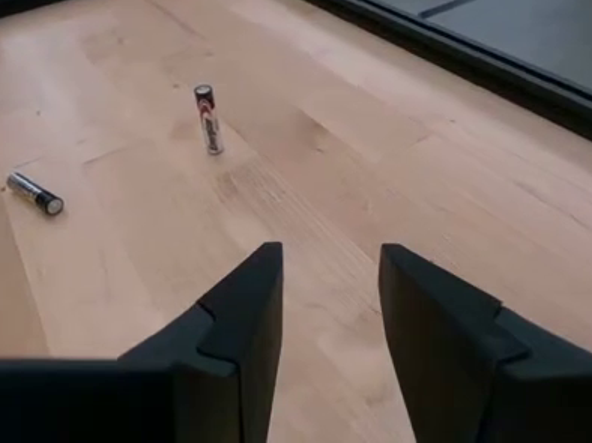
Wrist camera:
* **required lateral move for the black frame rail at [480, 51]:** Right
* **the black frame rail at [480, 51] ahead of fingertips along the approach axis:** 10in
